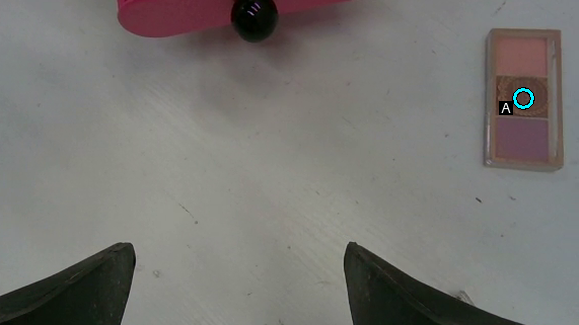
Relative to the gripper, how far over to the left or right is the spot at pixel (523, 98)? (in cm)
19.4 to the right
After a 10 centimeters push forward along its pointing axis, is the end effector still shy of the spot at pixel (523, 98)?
yes
